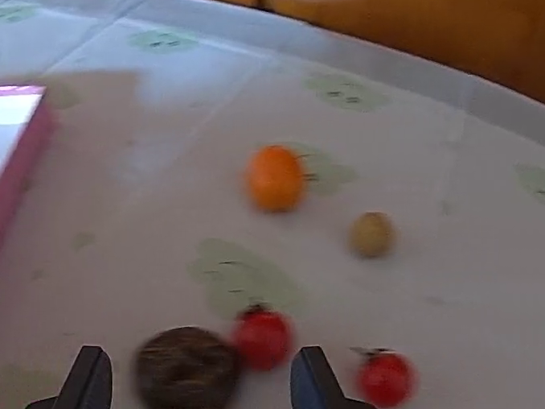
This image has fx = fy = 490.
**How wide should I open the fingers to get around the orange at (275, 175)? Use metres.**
0.034 metres

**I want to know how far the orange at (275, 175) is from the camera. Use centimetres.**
28.2 centimetres

